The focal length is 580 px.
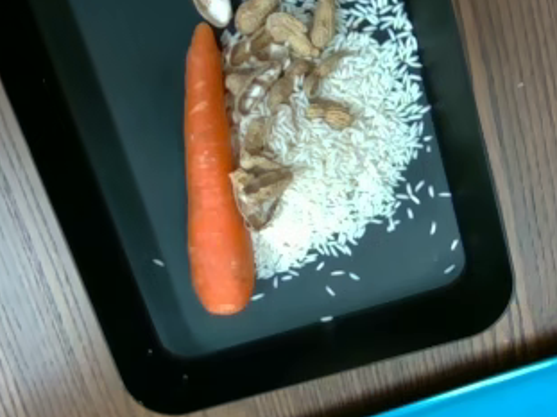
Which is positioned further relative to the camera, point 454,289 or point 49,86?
point 454,289

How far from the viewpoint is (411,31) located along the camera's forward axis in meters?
0.274

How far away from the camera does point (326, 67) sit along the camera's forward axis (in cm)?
26.9

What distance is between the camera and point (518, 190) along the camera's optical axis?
292 mm

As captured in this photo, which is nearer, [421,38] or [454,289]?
[421,38]

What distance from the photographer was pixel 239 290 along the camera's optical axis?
0.272 meters

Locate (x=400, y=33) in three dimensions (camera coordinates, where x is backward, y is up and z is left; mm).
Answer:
(-274, 82, -57)

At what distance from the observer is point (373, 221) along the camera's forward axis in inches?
11.51

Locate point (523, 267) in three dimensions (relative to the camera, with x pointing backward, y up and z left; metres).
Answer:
(-0.300, -0.031, -0.127)

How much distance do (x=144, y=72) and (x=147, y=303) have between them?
117mm

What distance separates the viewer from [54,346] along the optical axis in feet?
1.025

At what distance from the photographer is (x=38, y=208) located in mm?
297

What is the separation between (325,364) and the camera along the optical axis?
28.4cm

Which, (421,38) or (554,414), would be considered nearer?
(421,38)

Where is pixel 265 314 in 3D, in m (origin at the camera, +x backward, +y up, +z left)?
(-0.305, -0.056, 0.007)

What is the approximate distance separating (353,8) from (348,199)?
8.9cm

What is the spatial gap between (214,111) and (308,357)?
0.129m

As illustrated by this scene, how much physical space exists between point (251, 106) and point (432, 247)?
0.116 meters

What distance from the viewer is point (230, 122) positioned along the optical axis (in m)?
0.269

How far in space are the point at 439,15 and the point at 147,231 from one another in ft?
0.562

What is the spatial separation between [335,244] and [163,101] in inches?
4.34
